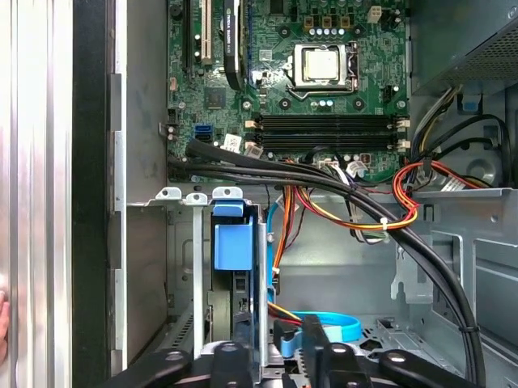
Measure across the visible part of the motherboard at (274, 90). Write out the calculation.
Real span ≈ 24.5 cm
Opposite edges: (167, 90), (406, 90)
Apparent span = 406 - 167 = 239 px
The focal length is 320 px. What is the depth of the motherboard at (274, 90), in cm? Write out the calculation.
Depth = focal length * real span / apparent span = 320 * 24.5 / 239 = 32.8 cm
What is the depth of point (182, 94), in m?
0.33
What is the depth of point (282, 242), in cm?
27.2
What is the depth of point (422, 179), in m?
0.32
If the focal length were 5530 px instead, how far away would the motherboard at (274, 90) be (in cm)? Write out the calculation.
Depth = focal length * real span / apparent span = 5530 * 24.5 / 239 = 566.9 cm
